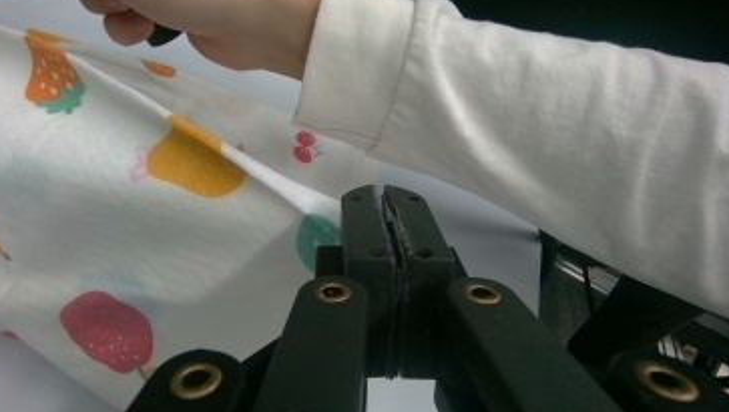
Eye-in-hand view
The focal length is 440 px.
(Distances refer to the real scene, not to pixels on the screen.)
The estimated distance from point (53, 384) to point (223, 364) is 151 mm.
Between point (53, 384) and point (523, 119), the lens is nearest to point (53, 384).
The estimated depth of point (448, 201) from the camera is 327 mm.
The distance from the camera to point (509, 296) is 72 mm.
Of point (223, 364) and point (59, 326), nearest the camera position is point (223, 364).
